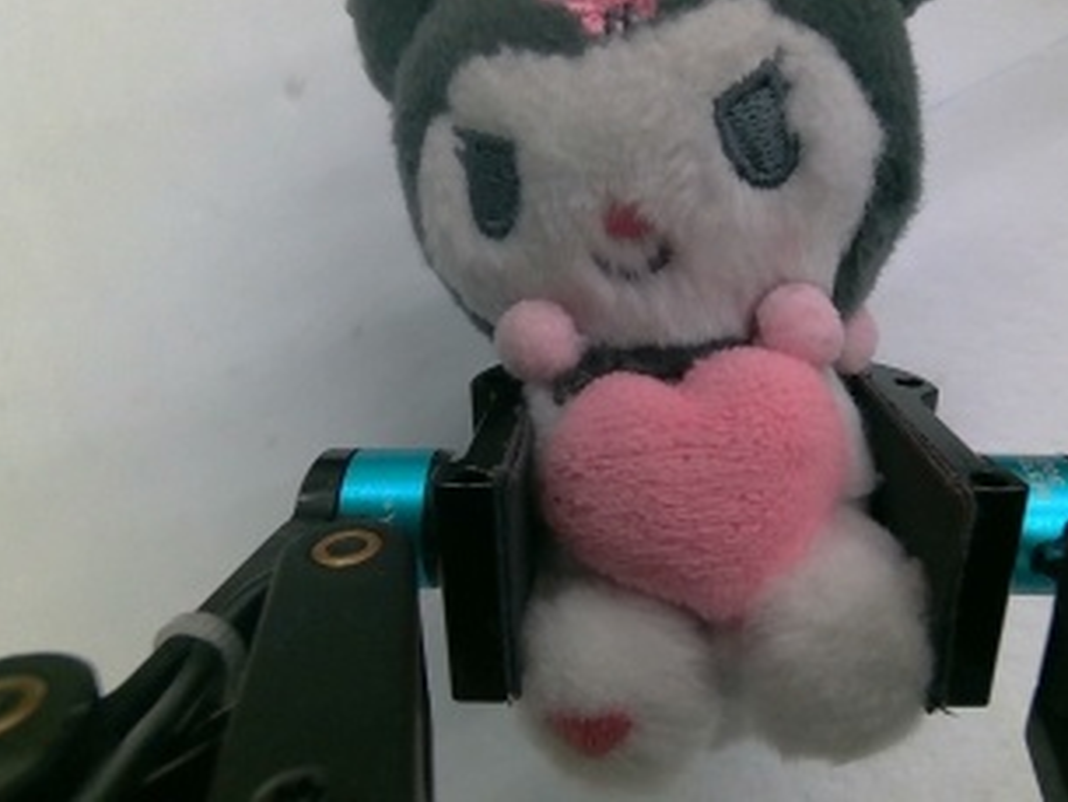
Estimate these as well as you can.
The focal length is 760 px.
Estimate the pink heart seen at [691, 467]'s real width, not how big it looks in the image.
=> Around 1.0 in
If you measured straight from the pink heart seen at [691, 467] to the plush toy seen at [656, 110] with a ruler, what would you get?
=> Around 1.2 in
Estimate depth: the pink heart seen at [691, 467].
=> Around 2.6 in
